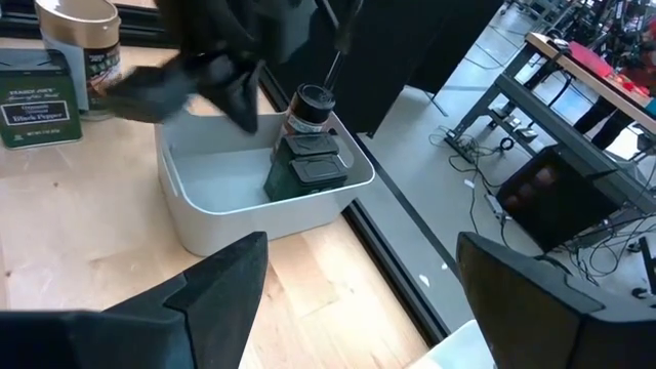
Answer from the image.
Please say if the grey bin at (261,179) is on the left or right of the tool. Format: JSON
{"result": "left"}
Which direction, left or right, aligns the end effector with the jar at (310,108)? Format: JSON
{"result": "left"}
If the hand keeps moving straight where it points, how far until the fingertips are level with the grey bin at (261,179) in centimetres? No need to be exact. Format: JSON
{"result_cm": 27}
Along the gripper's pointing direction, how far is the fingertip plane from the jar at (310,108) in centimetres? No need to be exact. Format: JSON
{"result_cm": 25}
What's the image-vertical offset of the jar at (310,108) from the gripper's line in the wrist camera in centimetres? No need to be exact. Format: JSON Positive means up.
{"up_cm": 1}
